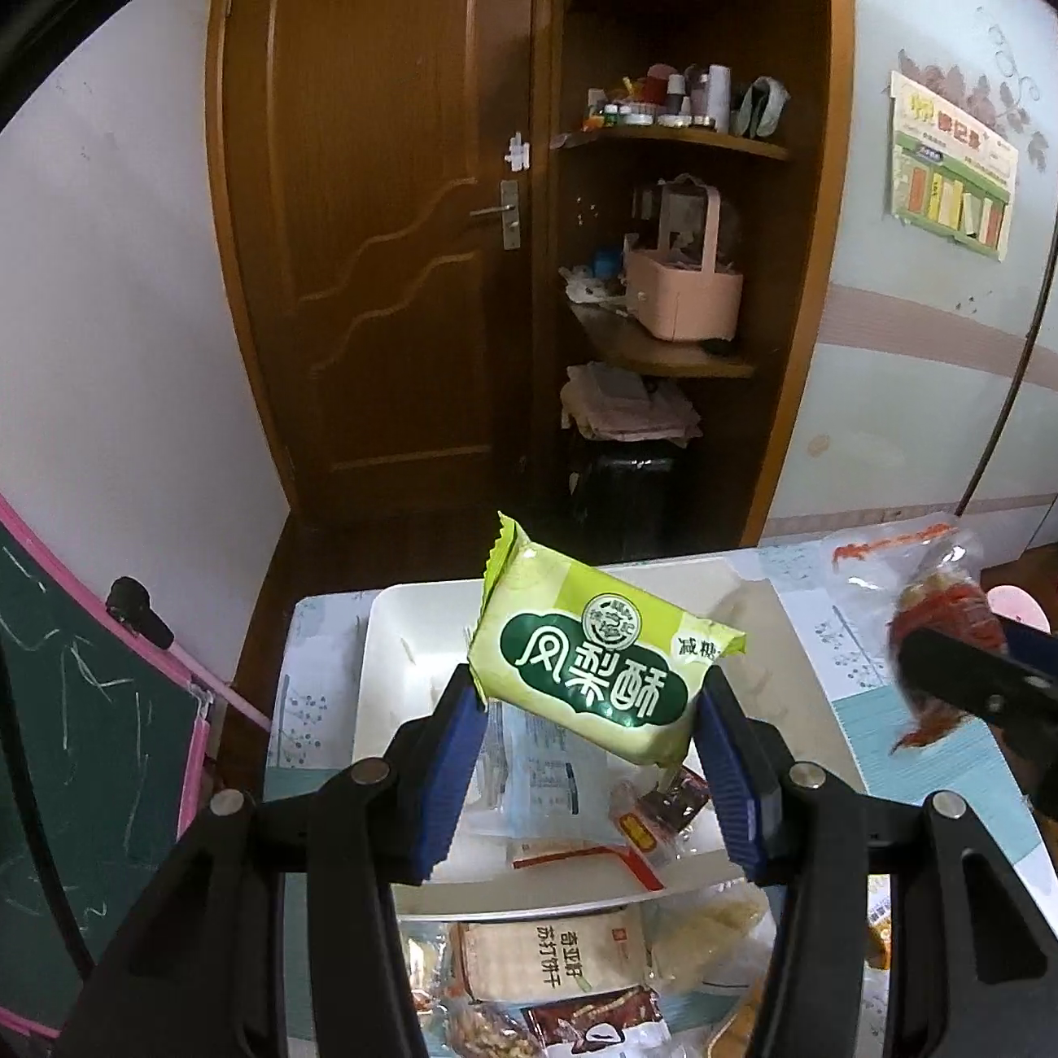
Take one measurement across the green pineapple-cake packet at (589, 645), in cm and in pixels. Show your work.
Real size ≈ 3.6 cm
Opposite edges: (552, 722), (622, 581)
Apparent size = √((622 − 552)² + (722 − 581)²) = 157 px
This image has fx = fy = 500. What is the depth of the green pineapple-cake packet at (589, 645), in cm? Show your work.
Distance = focal length × real size ÷ apparent size = 500 × 3.6 ÷ 157 = 11.5 cm
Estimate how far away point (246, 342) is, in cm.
108.0
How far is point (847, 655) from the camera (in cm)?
42.6
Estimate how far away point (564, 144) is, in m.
0.873
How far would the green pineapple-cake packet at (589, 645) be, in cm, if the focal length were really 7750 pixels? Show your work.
Distance = focal length × real size ÷ apparent size = 7750 × 3.6 ÷ 157 = 177.7 cm
